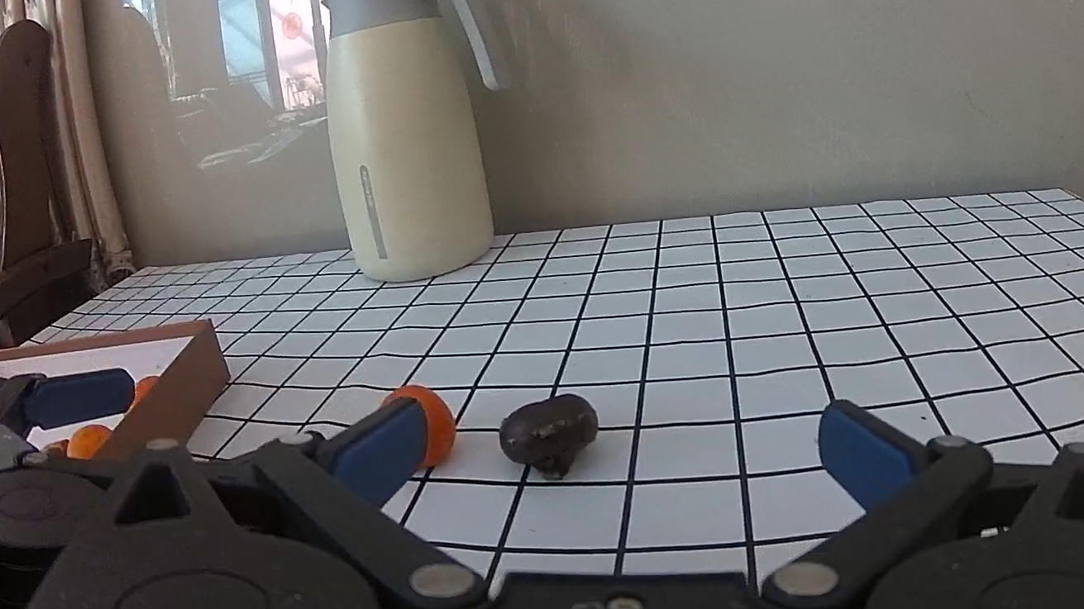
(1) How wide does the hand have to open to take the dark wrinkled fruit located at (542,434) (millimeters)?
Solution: 38 mm
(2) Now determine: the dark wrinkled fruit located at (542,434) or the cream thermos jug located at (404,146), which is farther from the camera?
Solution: the cream thermos jug
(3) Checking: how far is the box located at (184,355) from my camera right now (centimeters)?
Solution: 30.4 cm
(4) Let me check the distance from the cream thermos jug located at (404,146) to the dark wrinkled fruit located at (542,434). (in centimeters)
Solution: 31.3 cm
